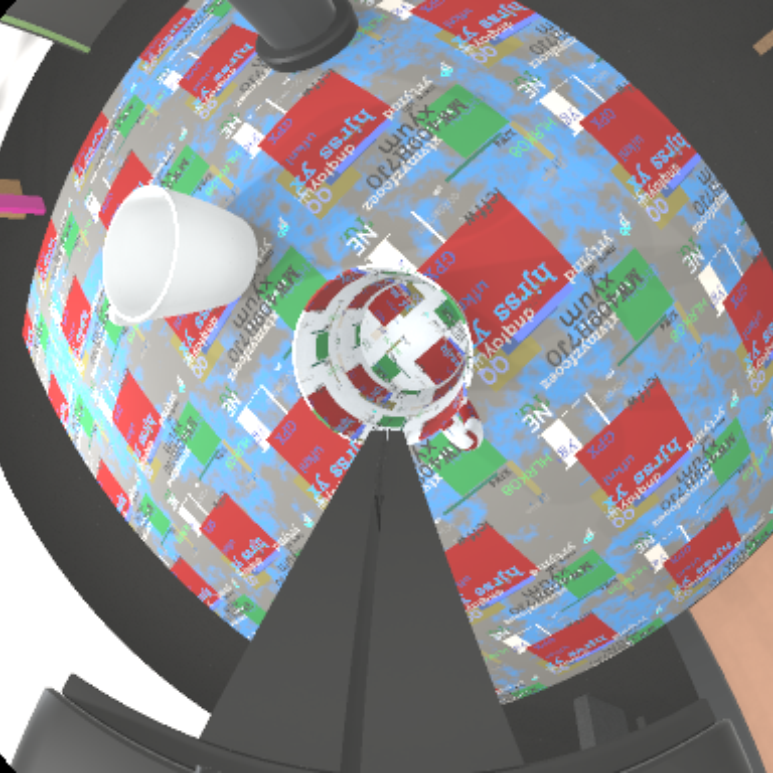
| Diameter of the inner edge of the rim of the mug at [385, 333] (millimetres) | 75 |
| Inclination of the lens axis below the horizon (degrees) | 71 |
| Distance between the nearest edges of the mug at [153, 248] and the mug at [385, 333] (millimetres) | 90 |
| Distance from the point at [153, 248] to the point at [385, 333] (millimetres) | 198 |
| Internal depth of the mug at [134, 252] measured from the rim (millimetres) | 88 |
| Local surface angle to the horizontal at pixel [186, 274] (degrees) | 89 |
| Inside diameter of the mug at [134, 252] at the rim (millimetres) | 81 |
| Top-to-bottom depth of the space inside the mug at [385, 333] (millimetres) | 94 |
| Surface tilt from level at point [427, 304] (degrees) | 0 |
